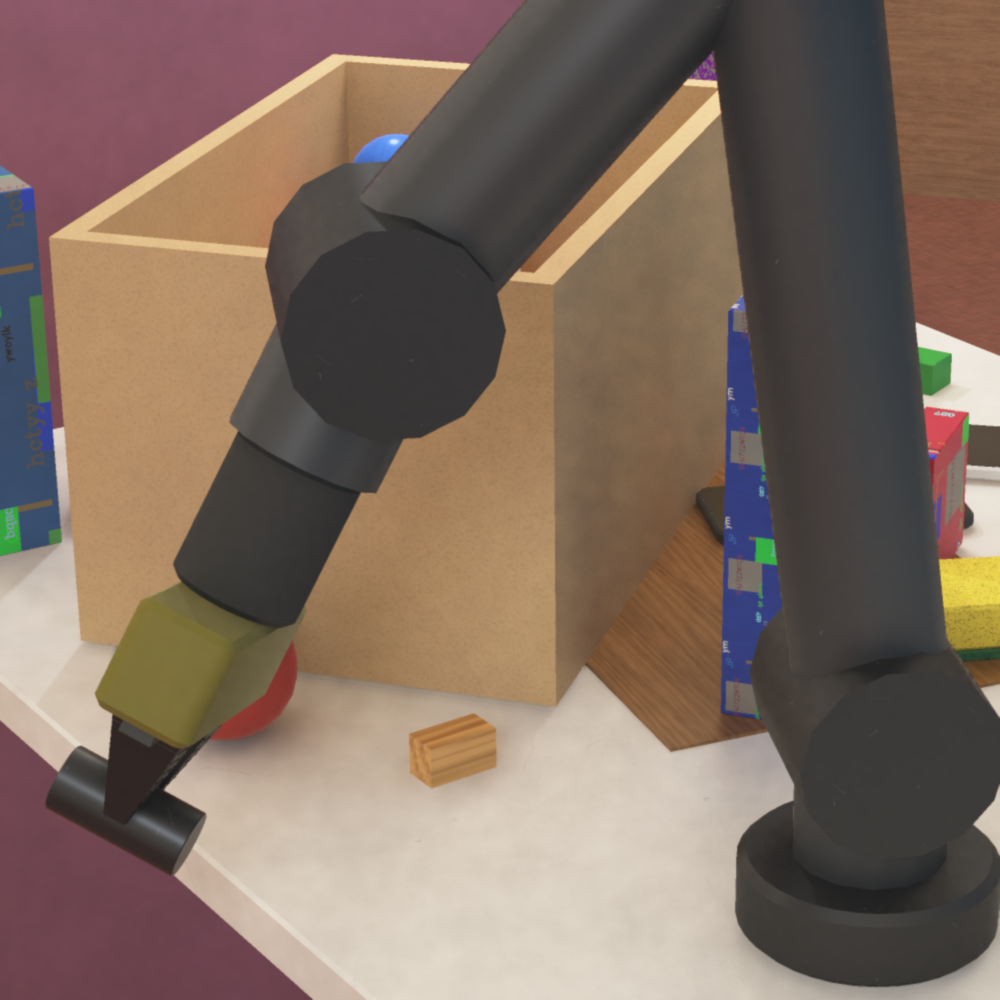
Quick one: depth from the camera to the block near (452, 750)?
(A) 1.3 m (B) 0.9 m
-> (A) 1.3 m
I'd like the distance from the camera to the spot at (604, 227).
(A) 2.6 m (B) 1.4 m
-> (B) 1.4 m
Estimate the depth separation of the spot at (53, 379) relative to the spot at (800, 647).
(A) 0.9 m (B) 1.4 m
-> (A) 0.9 m
